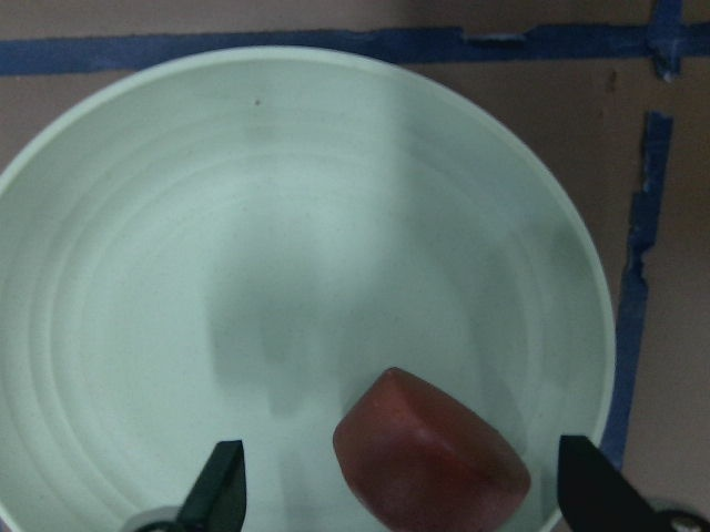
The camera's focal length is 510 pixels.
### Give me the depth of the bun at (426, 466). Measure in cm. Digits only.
16

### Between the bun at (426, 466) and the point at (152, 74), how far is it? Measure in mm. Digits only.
139

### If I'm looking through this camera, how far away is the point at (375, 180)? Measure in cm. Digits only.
17

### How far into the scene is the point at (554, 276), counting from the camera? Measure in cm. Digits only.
17

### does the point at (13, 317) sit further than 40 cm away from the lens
no

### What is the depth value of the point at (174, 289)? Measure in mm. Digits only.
175

